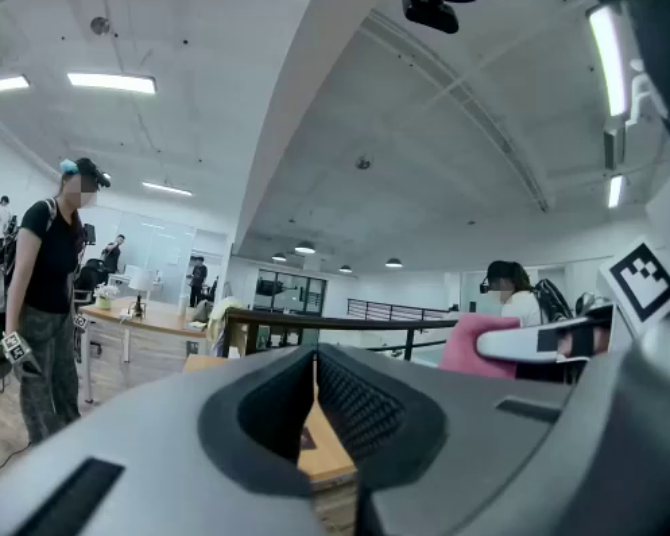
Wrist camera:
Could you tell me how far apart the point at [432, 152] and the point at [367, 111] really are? 129 cm
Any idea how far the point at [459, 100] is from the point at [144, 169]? 657 cm
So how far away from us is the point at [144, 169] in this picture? 346 cm
